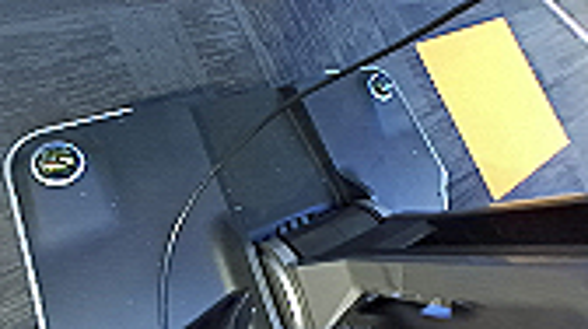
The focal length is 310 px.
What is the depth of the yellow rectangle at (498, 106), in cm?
131.2
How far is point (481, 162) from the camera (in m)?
1.20
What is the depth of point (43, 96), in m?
0.61
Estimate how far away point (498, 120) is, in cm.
131.9
